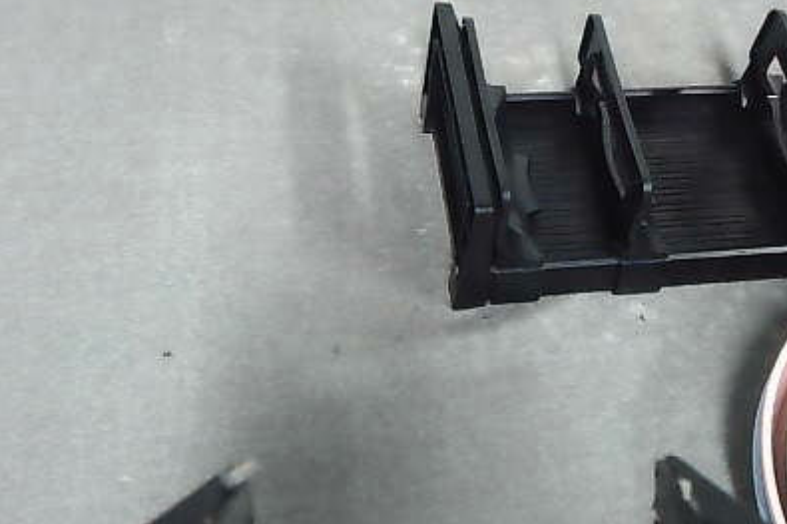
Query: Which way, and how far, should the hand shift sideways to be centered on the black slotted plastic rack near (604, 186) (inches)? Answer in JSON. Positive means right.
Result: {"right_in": 2.8}
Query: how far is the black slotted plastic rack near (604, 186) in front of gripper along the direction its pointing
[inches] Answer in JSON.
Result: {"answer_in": 13.1}
